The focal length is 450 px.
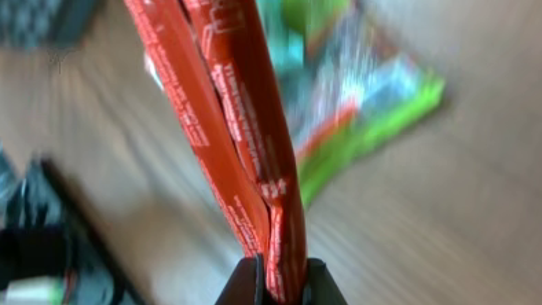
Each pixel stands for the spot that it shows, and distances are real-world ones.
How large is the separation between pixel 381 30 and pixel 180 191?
0.770 ft

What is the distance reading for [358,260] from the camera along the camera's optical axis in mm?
316

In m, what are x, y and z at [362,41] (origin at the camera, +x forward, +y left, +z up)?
(0.322, -0.068, 0.082)

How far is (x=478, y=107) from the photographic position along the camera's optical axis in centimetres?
27.4

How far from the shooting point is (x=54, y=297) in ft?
1.501

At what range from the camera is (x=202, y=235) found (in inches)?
15.98

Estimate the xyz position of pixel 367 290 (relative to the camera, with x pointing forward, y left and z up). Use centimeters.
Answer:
(31.0, -6.6, -9.4)

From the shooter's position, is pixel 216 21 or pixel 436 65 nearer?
pixel 216 21

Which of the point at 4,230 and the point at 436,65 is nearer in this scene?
the point at 436,65

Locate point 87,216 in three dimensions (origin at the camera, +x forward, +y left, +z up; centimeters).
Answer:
(51.5, 20.7, -7.1)

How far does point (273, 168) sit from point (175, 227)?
0.366m

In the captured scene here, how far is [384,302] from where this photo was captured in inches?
11.91

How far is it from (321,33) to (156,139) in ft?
0.701

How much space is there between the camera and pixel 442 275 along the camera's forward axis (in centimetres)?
28.1

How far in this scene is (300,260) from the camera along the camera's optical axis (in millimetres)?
84

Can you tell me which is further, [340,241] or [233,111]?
[340,241]

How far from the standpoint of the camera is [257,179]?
3.15 inches

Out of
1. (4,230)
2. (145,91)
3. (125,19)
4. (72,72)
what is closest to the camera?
(4,230)

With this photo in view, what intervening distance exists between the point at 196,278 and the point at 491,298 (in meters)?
0.243

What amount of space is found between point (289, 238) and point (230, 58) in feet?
0.112

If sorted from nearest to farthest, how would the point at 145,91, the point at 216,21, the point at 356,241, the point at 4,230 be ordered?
the point at 216,21, the point at 356,241, the point at 4,230, the point at 145,91

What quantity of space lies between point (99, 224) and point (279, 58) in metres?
0.295

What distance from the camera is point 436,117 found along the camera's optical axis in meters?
0.289
